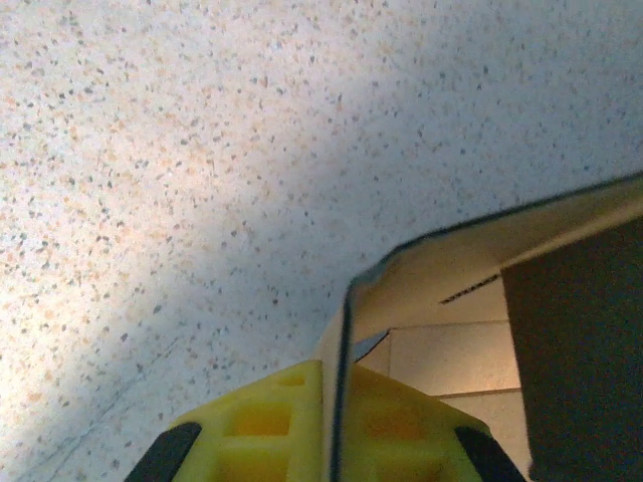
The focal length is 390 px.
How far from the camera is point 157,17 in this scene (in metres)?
0.20

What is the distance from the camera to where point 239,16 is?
20.7cm

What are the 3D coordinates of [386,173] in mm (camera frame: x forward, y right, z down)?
(204, 34, -35)

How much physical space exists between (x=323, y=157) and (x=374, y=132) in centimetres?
3.1

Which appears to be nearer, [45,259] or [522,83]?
[45,259]

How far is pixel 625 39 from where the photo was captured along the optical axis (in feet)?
0.78

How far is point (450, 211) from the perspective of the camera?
205mm

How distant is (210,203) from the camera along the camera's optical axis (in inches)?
7.50

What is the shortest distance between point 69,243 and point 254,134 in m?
0.10

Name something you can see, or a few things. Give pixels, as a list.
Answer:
- paper box (453, 271)

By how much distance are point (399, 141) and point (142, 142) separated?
5.14 inches

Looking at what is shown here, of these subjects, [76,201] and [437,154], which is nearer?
[76,201]

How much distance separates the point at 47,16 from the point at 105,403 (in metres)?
0.19

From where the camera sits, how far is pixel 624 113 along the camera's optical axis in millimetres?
228

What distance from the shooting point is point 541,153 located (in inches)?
8.56

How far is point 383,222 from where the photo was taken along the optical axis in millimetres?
200

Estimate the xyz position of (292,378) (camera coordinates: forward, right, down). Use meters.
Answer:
(0.081, -0.006, 0.029)

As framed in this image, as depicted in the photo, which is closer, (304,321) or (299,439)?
(299,439)
